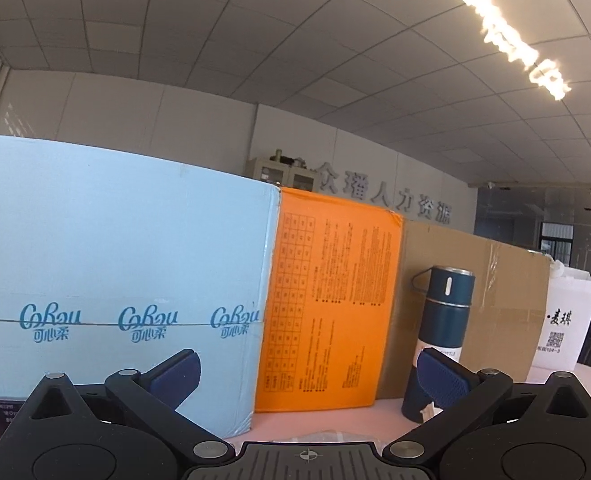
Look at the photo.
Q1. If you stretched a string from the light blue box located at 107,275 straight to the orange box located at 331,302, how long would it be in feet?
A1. 0.9ft

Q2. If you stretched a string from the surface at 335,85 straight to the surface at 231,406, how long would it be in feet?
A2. 11.2ft

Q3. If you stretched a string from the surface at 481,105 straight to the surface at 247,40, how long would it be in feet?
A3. 7.6ft

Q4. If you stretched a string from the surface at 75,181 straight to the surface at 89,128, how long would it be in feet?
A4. 12.4ft

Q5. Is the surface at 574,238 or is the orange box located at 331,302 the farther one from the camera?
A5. the surface at 574,238

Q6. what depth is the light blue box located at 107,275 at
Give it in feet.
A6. 0.8ft

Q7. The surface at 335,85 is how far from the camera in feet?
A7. 10.5ft

